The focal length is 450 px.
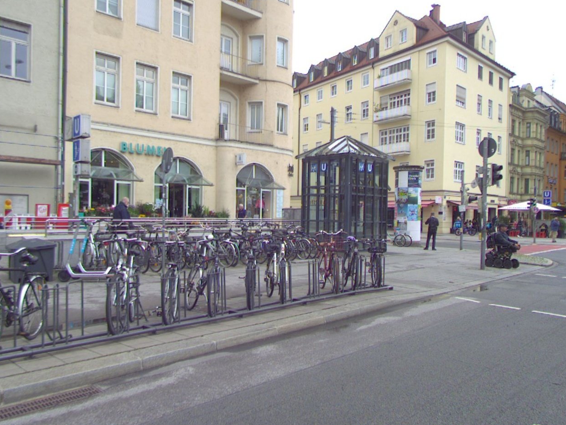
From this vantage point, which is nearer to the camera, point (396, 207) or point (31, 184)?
point (31, 184)

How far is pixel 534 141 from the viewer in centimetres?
5761

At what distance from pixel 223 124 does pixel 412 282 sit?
55.0ft

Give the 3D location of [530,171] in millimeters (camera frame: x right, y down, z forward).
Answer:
(29899, -4779, 57554)

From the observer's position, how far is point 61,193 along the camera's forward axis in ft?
58.6

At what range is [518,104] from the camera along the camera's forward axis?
182ft

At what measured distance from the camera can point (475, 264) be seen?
1490 cm

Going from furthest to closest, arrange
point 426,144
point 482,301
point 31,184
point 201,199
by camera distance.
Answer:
point 426,144 → point 201,199 → point 31,184 → point 482,301

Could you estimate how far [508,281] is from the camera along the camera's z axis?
1132 cm

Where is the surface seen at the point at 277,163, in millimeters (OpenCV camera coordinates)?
(-402, -2751, 26825)

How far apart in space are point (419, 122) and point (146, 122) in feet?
104

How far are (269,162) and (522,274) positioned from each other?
1596 centimetres

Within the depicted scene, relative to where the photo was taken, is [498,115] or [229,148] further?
[498,115]

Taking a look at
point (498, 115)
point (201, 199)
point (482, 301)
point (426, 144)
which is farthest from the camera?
point (498, 115)

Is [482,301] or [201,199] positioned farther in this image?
[201,199]

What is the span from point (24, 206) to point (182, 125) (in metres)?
8.51

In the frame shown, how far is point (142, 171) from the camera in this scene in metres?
21.3

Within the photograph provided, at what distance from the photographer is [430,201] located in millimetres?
43225

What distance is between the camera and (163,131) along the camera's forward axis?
866 inches

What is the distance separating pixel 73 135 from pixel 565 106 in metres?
81.9

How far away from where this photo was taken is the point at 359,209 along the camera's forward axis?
54.3 ft

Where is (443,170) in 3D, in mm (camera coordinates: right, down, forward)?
(14779, -3806, 43572)

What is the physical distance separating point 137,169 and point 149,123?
2.27m
